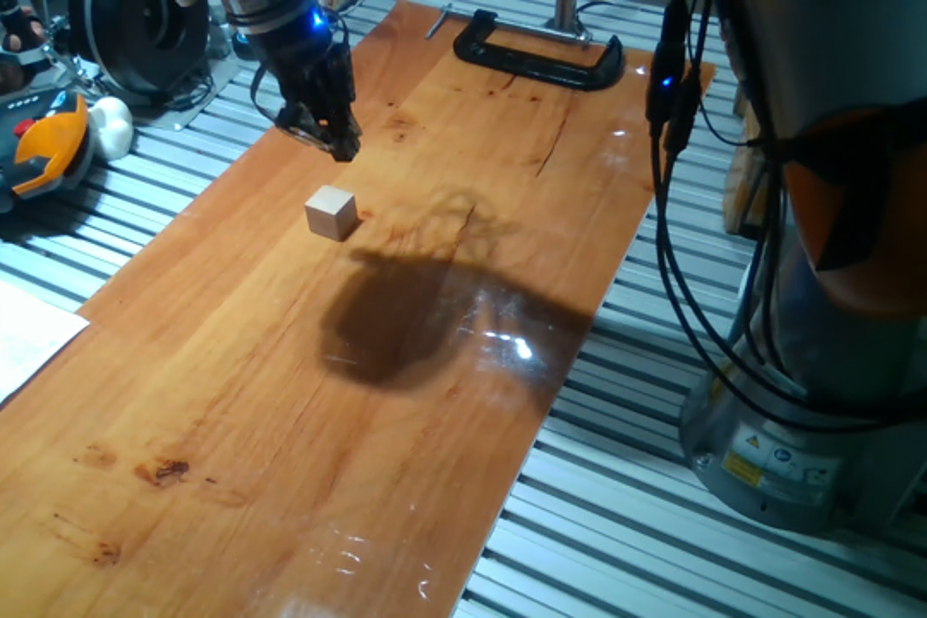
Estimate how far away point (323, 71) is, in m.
0.781
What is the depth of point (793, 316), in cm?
67.4
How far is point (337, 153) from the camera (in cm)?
83.2
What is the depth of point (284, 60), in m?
0.728
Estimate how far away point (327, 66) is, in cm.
77.6
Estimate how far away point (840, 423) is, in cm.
66.4
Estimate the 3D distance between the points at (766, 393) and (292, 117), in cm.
50.2
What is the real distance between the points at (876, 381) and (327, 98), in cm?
55.9
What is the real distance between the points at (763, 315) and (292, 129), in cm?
46.8
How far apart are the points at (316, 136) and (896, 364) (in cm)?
56.0
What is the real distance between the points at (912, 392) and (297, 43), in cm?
61.4
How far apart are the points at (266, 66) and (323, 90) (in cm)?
6.0
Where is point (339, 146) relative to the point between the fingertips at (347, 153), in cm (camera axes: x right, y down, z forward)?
-0.6, -0.2, -2.7
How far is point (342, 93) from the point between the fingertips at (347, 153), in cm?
7.1
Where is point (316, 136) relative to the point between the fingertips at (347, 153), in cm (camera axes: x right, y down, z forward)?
-2.2, -0.3, -7.3
